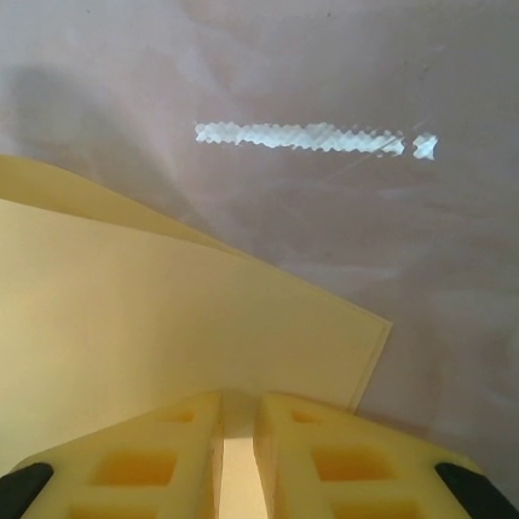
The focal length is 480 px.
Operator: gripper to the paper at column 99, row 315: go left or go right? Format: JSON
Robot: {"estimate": "left"}
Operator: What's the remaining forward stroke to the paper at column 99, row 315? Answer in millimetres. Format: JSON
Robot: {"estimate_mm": 5}
